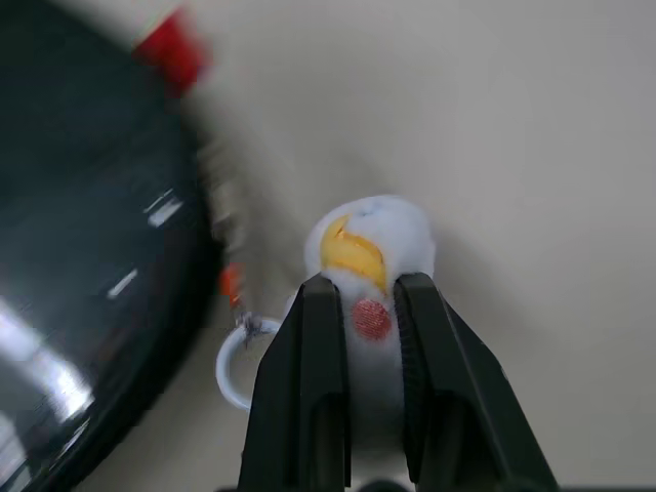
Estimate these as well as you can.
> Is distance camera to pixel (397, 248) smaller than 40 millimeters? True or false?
False.
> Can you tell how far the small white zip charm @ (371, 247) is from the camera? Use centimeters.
8.7
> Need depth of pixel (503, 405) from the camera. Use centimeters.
6.1
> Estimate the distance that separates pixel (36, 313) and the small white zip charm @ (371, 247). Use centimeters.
11.9
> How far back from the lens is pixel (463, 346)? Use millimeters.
67
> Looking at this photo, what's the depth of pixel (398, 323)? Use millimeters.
76
